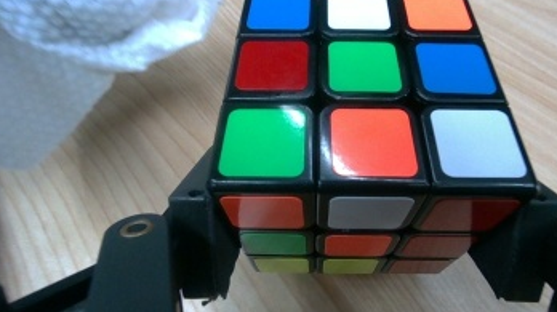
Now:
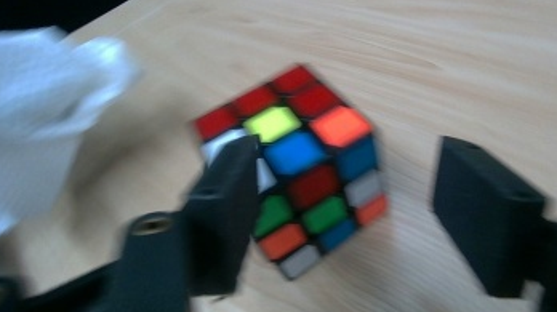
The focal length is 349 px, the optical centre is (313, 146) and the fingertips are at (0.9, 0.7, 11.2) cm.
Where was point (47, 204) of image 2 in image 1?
[53, 147]
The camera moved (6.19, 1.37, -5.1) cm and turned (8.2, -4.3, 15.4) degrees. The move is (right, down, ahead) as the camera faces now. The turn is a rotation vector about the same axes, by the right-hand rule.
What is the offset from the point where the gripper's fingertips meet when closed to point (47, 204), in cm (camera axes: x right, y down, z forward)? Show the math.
Same point in image 1: (53, 147)
Lens distortion: small
Corrected for the turn = (53, 147) rotated by (-8.2, 4.3, -15.4) degrees = (102, 260)
Disparity in y = 260 − 204 = 56 px
Pixels from centre = 260 − 146 = 114 px
Depth = (focal length × move down − pixels from centre × move ahead) ÷ disparity = (349 × 1.37 − 114 × (-5.1)) ÷ 56 = (478.13 − (-581.4)) ÷ 56 = 1059.53 ÷ 56 = 18.9 cm
Right of the camera ≈ -14.6 cm
Down from the camera ≈ 3.1 cm
From the fingertips = (right, down, depth) − fingertips = (-14.6, 3.1, 18.9) − (0.9, 0.7, 11.2) = (-15.5, 2.4, 7.7) cm
Would closing now pinch that exact spot? no
